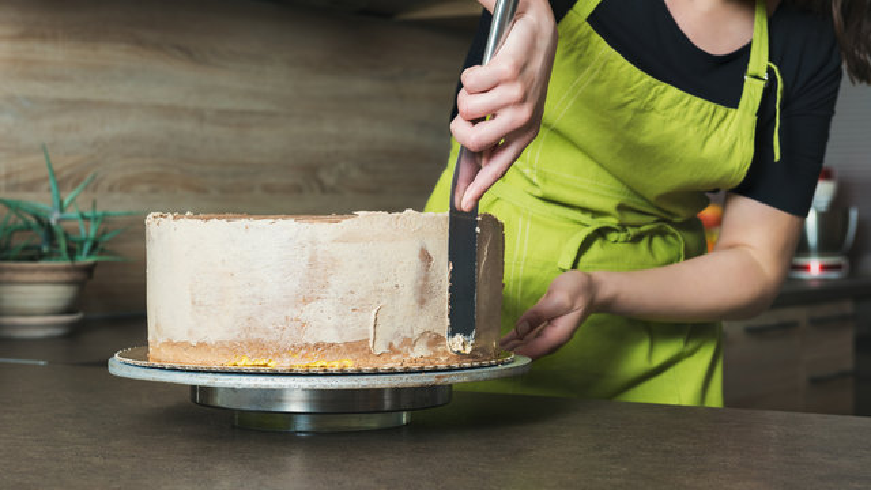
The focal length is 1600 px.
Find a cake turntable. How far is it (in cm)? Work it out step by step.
Location: (317, 392)
Endpoints: (109, 372), (526, 372)
Span in the image = 526 - 109 = 417 px
Actual span ≈ 30.2 cm
Depth = focal length × actual span / span in the image = 1600 × 30.2 / 417 = 115.9 cm
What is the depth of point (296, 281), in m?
1.144
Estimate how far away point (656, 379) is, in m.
1.646
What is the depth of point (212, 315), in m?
1.160
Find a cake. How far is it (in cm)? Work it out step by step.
Location: (312, 290)
Endpoints: (149, 290), (500, 293)
Span in the image = √((500 - 149)² + (293 - 290)²) = 351 px
Actual span ≈ 25.3 cm
Depth = focal length × actual span / span in the image = 1600 × 25.3 / 351 = 115.3 cm
